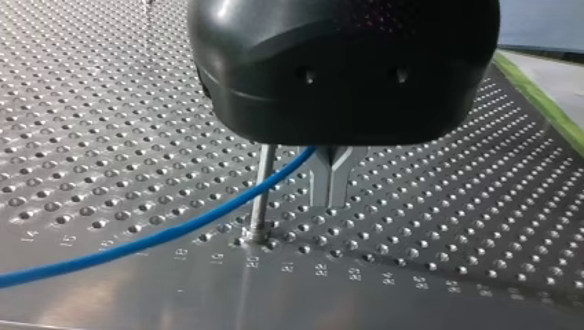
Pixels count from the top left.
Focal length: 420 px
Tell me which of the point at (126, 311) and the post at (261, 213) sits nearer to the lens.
The point at (126, 311)
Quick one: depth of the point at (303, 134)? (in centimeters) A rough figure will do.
About 9 cm
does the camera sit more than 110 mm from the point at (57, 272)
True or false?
True
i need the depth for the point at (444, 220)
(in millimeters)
About 304 mm
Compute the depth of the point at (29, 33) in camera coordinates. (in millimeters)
About 454 mm
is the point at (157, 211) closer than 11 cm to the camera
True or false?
False
